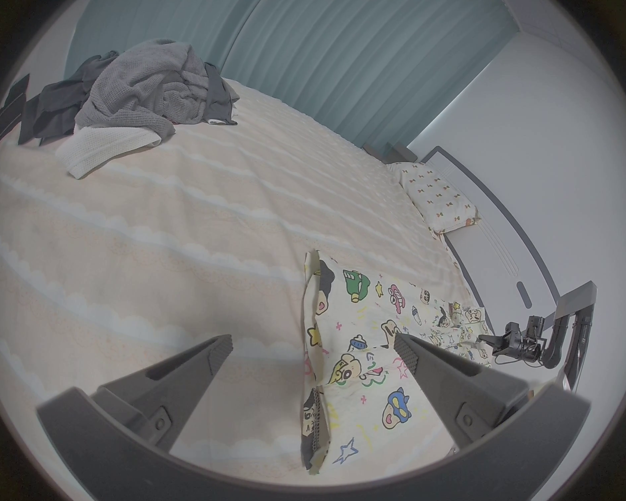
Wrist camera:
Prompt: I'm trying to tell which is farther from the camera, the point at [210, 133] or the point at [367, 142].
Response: The point at [367, 142].

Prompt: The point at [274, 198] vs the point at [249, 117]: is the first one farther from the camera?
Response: Nope.

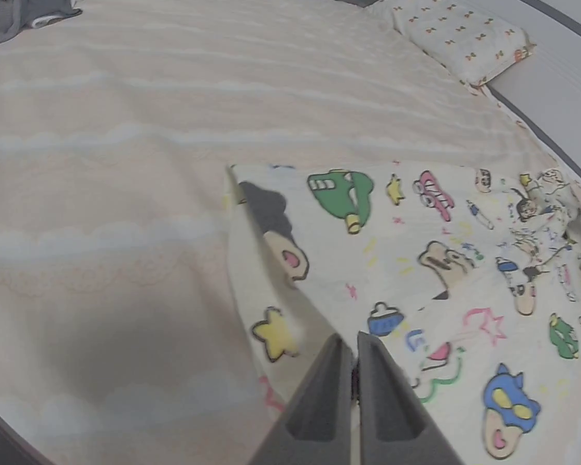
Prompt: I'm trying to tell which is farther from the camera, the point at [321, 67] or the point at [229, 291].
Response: The point at [321, 67].

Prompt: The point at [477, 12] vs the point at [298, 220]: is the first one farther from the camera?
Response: Yep.

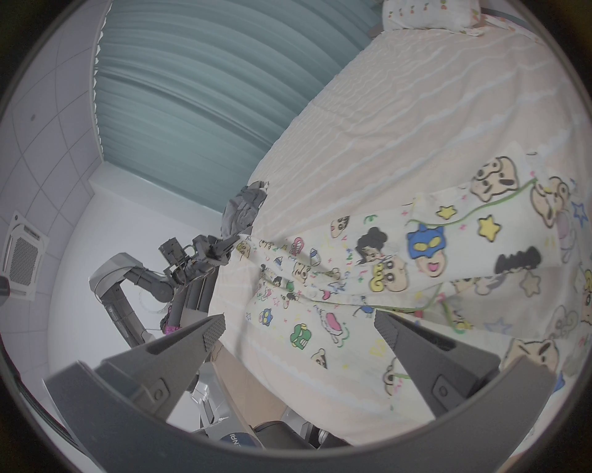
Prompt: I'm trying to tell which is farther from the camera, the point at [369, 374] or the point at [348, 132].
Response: The point at [348, 132].

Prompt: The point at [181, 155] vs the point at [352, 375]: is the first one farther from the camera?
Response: Yep.

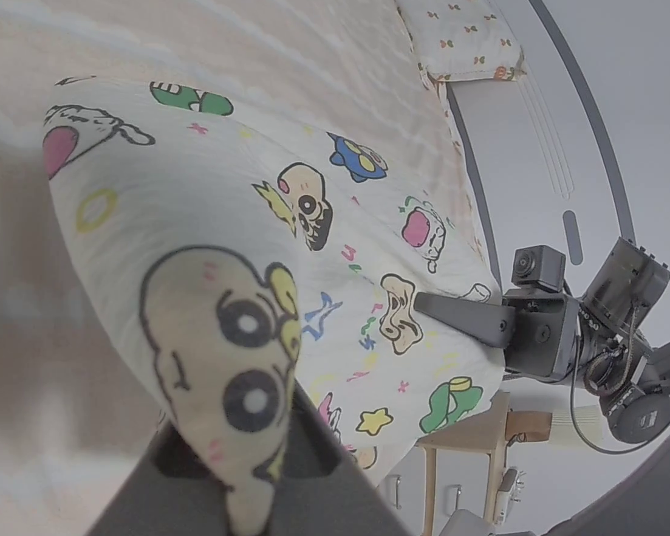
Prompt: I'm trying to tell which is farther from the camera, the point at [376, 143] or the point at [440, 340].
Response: The point at [376, 143].

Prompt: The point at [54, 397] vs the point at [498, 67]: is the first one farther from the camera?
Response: Nope.

